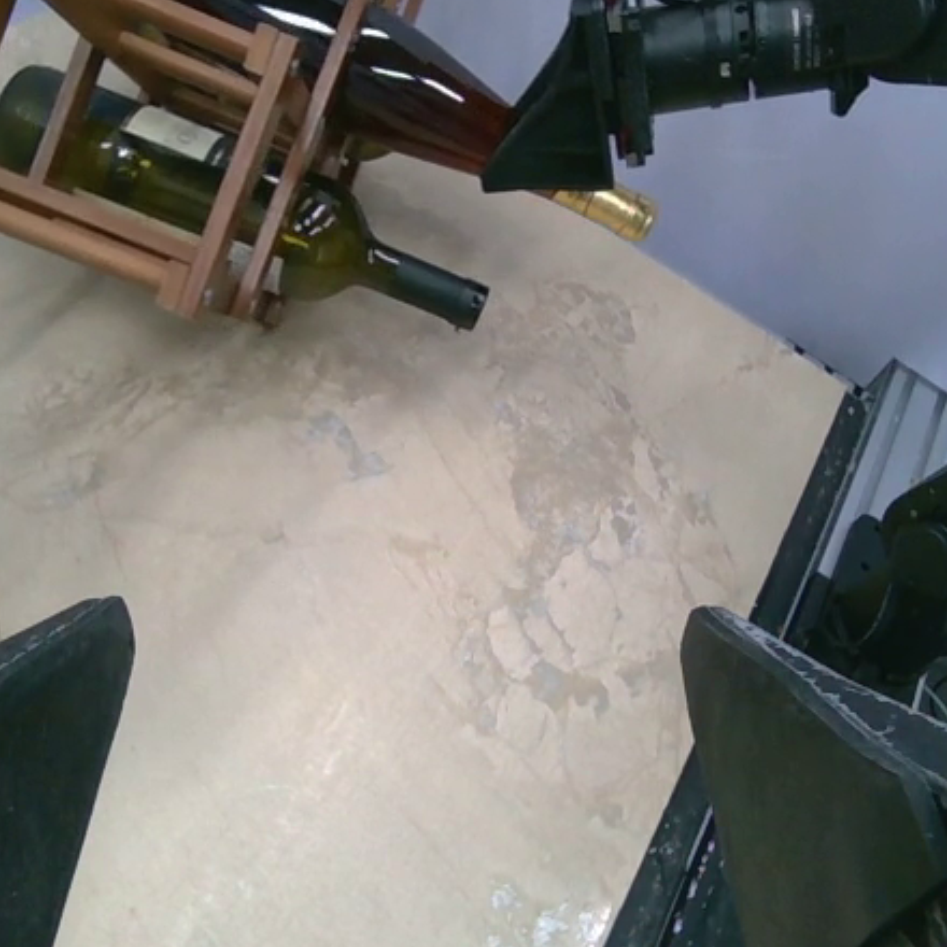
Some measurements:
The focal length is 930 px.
In which direction and by how much should the end effector translate sideways to align with the wine bottle seen at (x=145, y=158)?
14.6 centimeters left
Are my fingertips within 50 centimeters of the wine rack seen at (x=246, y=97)?
Yes
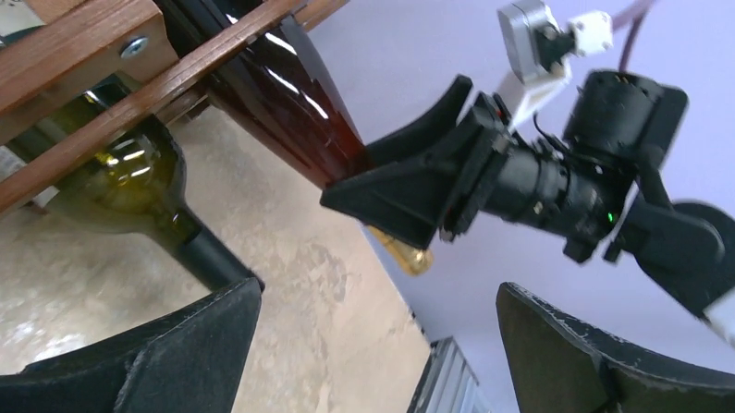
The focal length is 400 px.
In which direction and by how much should the end effector translate sideways to align with the bottle seen at (x=270, y=87)?
6.6 centimeters left
Are my fingertips within 21 centimeters of the wine rack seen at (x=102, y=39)?
Yes
